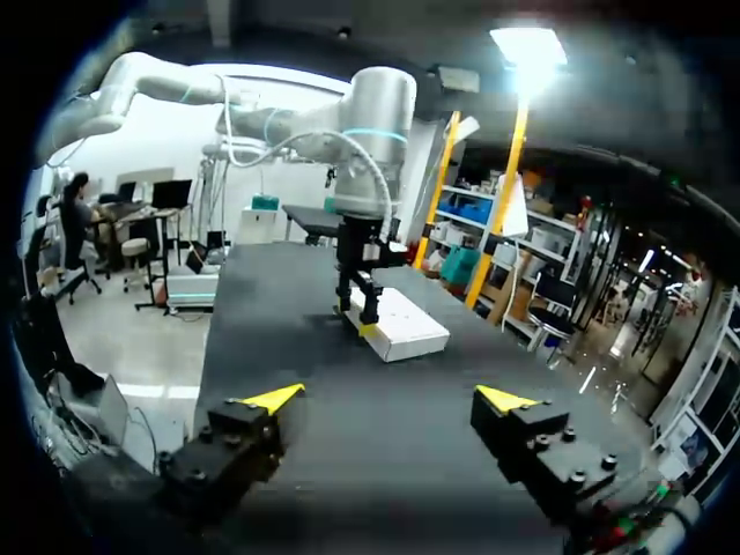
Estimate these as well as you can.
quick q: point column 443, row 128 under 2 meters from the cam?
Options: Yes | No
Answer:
No
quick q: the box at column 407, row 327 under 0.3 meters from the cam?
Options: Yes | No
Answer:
No
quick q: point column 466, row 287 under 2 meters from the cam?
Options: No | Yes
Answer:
No
